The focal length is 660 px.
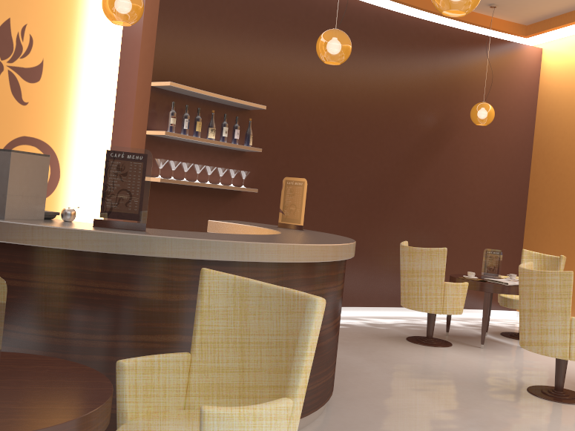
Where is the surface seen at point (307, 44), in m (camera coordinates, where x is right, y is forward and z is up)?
(0.23, 7.43, 1.95)

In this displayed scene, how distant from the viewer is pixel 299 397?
222cm

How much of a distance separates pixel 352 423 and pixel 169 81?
3655 mm

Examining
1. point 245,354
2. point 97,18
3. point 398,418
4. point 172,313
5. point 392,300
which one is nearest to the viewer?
point 245,354

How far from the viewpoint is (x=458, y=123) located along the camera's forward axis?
8602 mm

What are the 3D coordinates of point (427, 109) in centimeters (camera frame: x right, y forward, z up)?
(181, 839, 137)

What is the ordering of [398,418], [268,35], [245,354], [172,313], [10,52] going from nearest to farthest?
1. [245,354]
2. [172,313]
3. [398,418]
4. [10,52]
5. [268,35]

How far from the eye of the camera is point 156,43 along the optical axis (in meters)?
6.06

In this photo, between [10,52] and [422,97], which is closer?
[10,52]

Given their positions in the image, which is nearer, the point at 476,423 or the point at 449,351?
the point at 476,423

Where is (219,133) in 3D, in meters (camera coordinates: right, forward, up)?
(-0.70, 6.75, 0.83)

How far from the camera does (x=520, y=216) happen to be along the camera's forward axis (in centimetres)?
904

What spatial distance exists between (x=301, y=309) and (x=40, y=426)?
3.30 feet

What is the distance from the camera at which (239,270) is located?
3378 millimetres

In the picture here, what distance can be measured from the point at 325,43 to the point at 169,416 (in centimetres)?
360

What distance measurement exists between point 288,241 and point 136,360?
136 cm

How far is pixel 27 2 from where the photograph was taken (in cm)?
573

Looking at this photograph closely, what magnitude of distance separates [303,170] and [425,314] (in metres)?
2.71

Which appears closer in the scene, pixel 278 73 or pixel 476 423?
pixel 476 423

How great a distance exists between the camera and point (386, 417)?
4244 mm

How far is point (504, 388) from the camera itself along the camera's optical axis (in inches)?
206

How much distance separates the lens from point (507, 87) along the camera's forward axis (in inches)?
348

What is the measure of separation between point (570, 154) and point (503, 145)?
35.2 inches
